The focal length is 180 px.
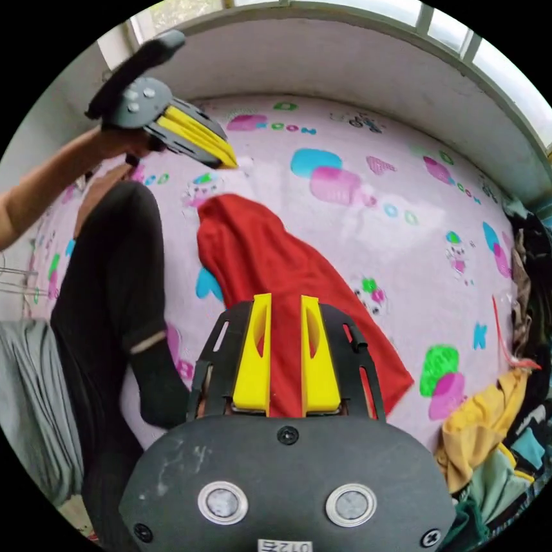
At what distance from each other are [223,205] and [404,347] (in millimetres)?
479

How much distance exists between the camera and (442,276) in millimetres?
316

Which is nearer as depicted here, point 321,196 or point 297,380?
point 297,380

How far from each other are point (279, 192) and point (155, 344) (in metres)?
0.392

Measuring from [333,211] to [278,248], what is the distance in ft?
0.500

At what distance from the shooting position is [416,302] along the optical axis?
303mm

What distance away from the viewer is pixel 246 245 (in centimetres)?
35.2

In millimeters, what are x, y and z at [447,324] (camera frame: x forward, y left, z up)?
(283, -390, -100)

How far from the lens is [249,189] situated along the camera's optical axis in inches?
15.97

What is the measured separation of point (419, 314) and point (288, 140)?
1.894 feet

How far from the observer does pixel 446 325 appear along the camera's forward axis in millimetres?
283

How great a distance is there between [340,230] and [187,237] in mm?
330

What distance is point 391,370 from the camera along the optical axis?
0.878 ft

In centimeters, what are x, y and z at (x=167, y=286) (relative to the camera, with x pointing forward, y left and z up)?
(34.4, 23.0, -1.7)

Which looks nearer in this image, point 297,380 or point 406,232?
point 297,380

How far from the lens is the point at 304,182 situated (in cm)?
40.4

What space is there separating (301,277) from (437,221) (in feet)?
1.390

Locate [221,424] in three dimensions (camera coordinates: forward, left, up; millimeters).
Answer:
(42, 18, -44)

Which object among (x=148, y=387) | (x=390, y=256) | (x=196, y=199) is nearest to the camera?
(x=148, y=387)

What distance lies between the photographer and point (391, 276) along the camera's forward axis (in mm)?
322

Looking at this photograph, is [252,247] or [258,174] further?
[258,174]

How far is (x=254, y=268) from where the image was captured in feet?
1.104

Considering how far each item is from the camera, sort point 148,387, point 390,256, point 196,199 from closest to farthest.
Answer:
point 148,387, point 390,256, point 196,199
